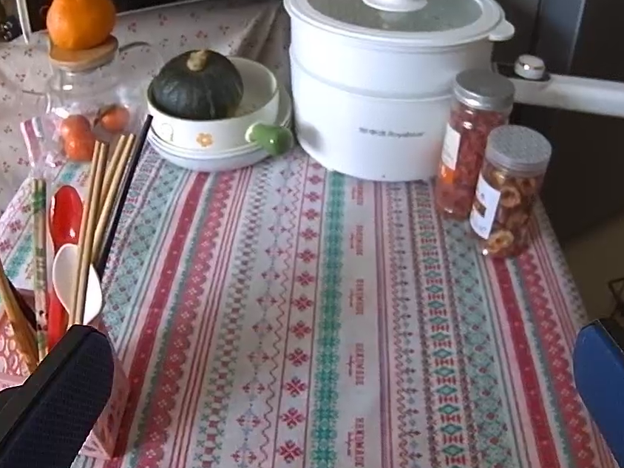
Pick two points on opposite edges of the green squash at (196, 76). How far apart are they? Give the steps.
True size ≈ 7.7 cm
Edge pixels: (196, 50), (196, 120)
Size in pixels = 120 - 50 = 70 px
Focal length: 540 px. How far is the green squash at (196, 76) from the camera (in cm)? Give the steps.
Distance = focal length × true size / size in pixels = 540 × 7.7 / 70 = 59.4 cm
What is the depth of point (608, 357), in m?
0.09
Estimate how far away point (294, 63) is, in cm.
57.7
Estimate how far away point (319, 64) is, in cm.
53.7
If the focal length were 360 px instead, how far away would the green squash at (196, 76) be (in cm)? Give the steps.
Distance = focal length × true size / size in pixels = 360 × 7.7 / 70 = 39.6 cm
